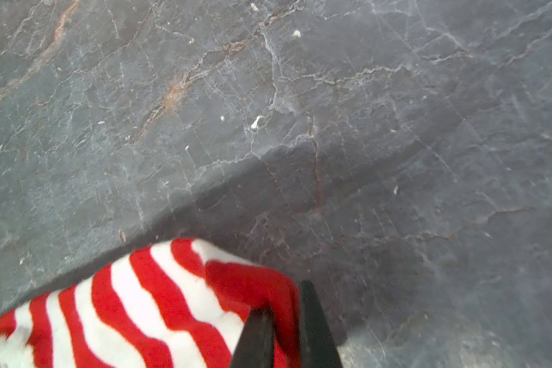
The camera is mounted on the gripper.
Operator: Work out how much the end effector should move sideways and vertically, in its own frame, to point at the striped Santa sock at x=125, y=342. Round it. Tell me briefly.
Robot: Shift 0.08m left and 0.06m down.
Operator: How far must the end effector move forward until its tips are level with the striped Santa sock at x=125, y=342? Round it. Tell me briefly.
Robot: I'd say 0.03m.
